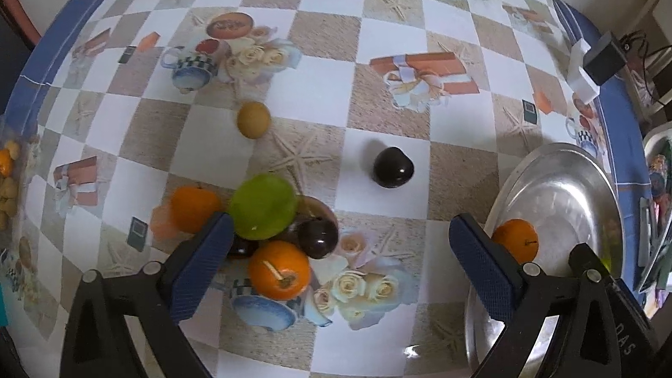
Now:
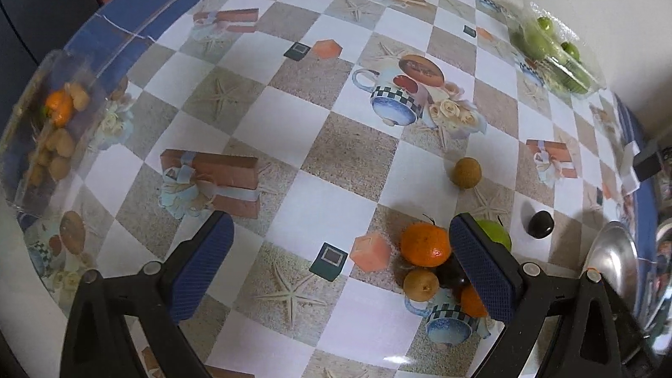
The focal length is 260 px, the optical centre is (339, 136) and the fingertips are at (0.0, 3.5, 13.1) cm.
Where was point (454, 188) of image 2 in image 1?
[247, 141]
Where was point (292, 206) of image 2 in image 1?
[114, 190]
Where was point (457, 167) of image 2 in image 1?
[239, 115]
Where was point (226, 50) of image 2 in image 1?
[86, 74]
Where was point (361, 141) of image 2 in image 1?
[159, 117]
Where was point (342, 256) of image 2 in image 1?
[144, 227]
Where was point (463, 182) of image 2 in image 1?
[246, 131]
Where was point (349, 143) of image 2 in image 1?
[149, 122]
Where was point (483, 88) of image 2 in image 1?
[306, 18]
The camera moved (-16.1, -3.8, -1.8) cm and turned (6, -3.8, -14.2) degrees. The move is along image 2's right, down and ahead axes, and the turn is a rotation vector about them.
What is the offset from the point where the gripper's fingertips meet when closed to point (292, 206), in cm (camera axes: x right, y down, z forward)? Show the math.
In image 1: (114, 190)
Lens distortion: too large to triangulate
Estimated depth ≈ 19.1 cm
Right of the camera ≈ -3.6 cm
Down from the camera ≈ 5.3 cm
Offset = (right, down, depth) - fingertips = (-3.6, 5.3, 19.1) - (0.0, 3.5, 13.1) = (-3.6, 1.8, 6.0) cm
Between the fingers? no
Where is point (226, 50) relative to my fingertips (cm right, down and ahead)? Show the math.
In image 1: (86, 74)
Lens distortion: too large to triangulate
Estimated depth ≈ 25.8 cm
Right of the camera ≈ -12.5 cm
Down from the camera ≈ -9.6 cm
Offset = (right, down, depth) - fingertips = (-12.5, -9.6, 25.8) - (0.0, 3.5, 13.1) = (-12.5, -13.1, 12.7) cm
Between the fingers? no
